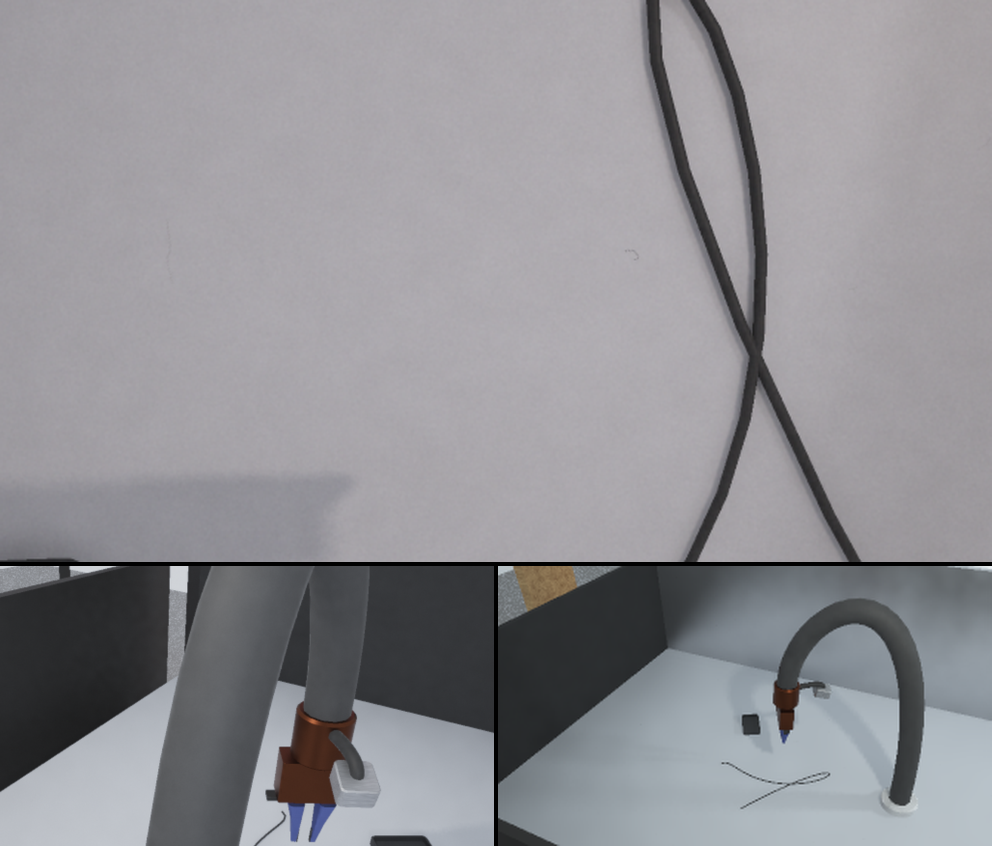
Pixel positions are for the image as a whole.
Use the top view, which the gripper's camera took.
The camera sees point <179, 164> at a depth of 22.2cm.
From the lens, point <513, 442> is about 24.4cm away.
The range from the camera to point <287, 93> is 21.9cm.
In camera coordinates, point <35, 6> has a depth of 21.1cm.
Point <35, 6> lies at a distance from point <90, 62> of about 2.0cm.
